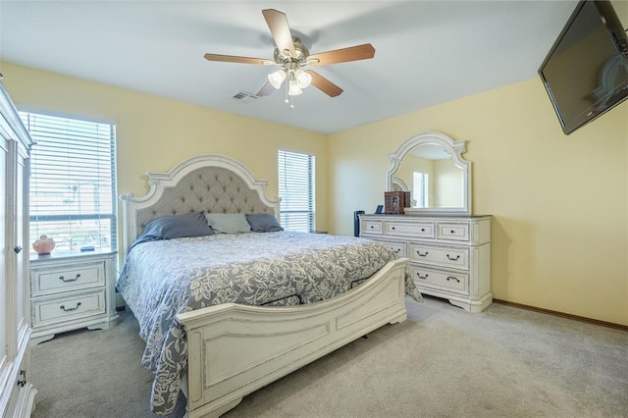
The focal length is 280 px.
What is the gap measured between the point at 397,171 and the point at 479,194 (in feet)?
3.73

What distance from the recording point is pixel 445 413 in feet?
5.07

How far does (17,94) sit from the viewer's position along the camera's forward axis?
2.59 metres

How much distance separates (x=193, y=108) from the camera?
3639 millimetres

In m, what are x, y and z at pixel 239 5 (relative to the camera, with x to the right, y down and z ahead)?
(-0.49, -1.35, 1.84)

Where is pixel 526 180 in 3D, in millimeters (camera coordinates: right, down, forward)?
(2322, -316, 3047)

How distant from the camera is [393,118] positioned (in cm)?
420

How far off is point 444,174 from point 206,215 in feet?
10.1

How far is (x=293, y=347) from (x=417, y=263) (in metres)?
2.18

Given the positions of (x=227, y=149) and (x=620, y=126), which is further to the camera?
(x=227, y=149)

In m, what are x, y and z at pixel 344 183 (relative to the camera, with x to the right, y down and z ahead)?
(0.55, -0.45, 4.98)

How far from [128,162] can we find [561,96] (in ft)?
13.4

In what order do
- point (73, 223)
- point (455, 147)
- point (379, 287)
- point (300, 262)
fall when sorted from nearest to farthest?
point (300, 262) → point (379, 287) → point (73, 223) → point (455, 147)

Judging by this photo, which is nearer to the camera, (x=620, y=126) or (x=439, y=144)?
(x=620, y=126)

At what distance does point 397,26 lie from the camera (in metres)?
2.08

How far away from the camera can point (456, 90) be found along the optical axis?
325 cm

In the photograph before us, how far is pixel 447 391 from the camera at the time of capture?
171cm

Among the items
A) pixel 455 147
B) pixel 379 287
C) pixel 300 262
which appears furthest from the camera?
pixel 455 147

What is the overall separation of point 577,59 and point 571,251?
1.98 meters

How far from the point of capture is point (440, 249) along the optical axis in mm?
3248

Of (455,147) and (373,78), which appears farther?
(455,147)

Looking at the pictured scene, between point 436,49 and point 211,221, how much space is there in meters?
2.90

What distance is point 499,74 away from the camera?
2842 millimetres
